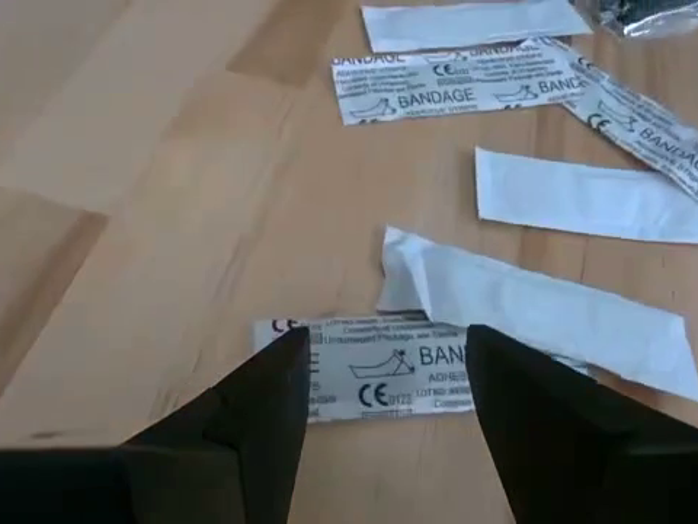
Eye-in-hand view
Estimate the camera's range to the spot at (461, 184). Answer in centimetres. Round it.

15 cm.

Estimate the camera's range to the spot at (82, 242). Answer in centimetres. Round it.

14 cm.

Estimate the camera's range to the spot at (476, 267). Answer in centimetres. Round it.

14 cm.

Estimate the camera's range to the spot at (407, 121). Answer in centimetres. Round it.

17 cm.

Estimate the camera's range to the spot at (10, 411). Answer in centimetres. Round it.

12 cm.

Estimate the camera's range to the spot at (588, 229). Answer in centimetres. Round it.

15 cm.

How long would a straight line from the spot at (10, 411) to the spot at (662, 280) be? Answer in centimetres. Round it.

18 cm.

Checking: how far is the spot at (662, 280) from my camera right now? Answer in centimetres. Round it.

14 cm.

